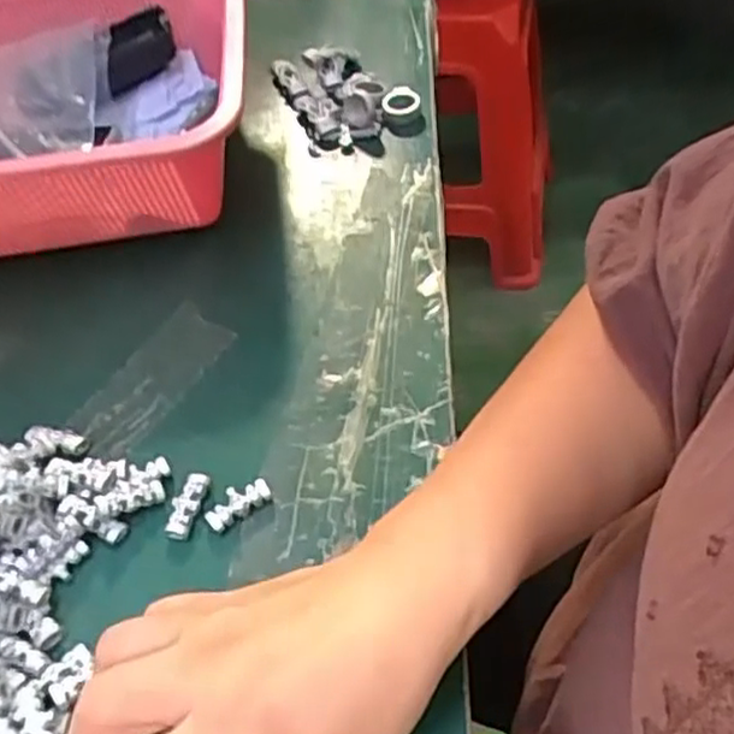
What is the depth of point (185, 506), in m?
0.362
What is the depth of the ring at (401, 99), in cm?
55.3
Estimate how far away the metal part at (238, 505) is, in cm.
36.4
